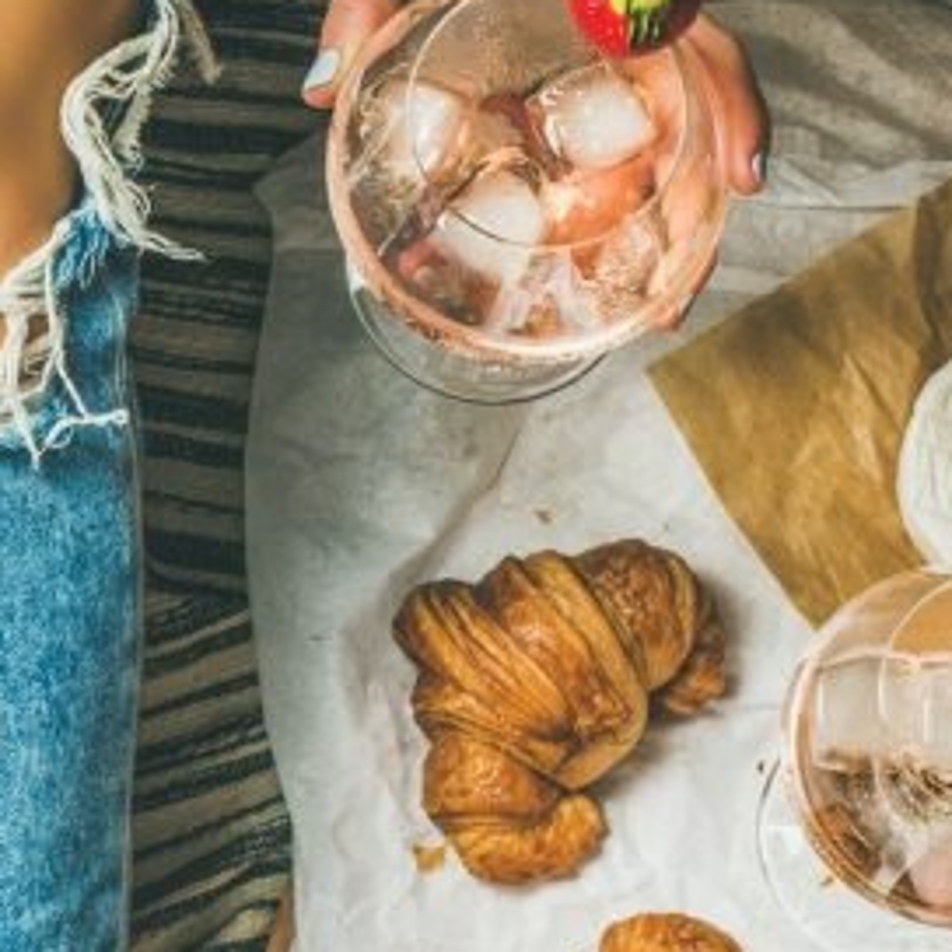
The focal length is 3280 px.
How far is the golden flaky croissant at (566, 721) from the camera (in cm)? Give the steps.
Endpoints: (549, 550), (549, 883)
Actual size ≈ 13.7 cm
Size in pixels = 883 − 550 = 333 px
Distance from the camera = focal length × actual size ÷ size in pixels = 3280 × 13.7 ÷ 333 = 134.9 cm
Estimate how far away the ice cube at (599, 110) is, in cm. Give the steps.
Endpoints: (541, 143), (639, 94)
Actual size ≈ 3.9 cm
Size in pixels = √((639 − 541)² + (143 − 94)²) = 110 px
Distance from the camera = focal length × actual size ÷ size in pixels = 3280 × 3.9 ÷ 110 = 116.3 cm
